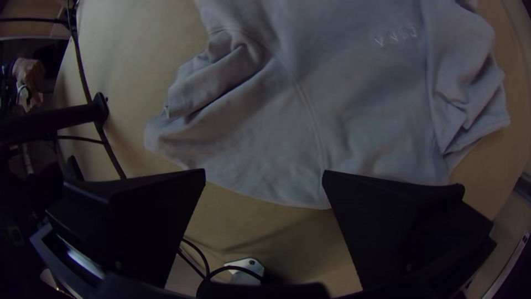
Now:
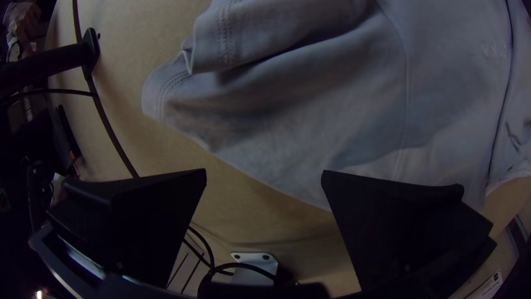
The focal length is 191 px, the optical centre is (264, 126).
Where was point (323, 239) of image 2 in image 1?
[290, 234]
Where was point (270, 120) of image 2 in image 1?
[222, 143]
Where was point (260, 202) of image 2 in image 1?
[230, 206]
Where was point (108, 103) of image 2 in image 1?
[118, 149]
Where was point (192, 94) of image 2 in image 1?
[172, 131]
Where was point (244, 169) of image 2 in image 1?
[214, 180]
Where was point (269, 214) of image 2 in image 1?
[239, 215]
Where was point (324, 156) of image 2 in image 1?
[261, 161]
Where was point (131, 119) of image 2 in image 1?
[136, 159]
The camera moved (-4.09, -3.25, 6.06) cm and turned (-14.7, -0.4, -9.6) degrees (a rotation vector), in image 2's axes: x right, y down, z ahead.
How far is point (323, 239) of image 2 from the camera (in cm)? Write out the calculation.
Match in image 1: (290, 234)
Lens distortion: too large to triangulate
Depth by eye ≈ 14.7 cm
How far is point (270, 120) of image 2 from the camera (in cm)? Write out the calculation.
Match in image 1: (222, 143)
Lens distortion: small
Corrected for the turn = (222, 143) rotated by (14.7, 0.4, 9.6) degrees = (225, 87)
Disparity in x = 225 - 270 = -45 px
Pixels from centre = 225 - 264 = -39 px
Depth = (focal length × move right - pixels from centre × move ahead) / disparity = (191 × (-4.09) - (-39) × 6.06) / (-45) = (-781.19 - (-236.34)) / (-45) = -544.85 / (-45) = 12.1 cm
